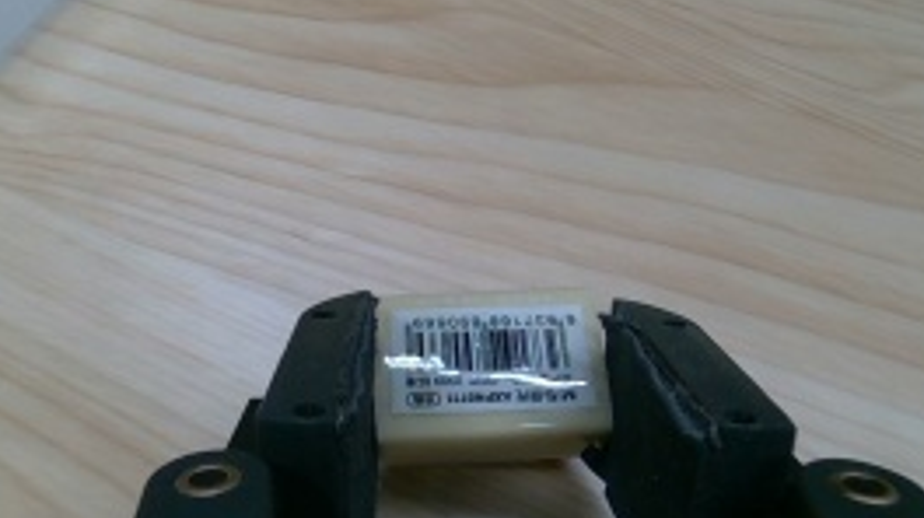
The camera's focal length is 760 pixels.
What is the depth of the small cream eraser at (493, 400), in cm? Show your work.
Physical span ≈ 2.1 cm
Edge pixels: (490, 296), (495, 460)
Span in the image = √((495 − 490)² + (460 − 296)²) = 164 px
Distance = focal length × physical span / span in the image = 760 × 2.1 / 164 = 9.7 cm
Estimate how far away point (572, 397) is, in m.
0.093
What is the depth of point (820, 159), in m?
0.151
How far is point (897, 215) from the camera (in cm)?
14.5
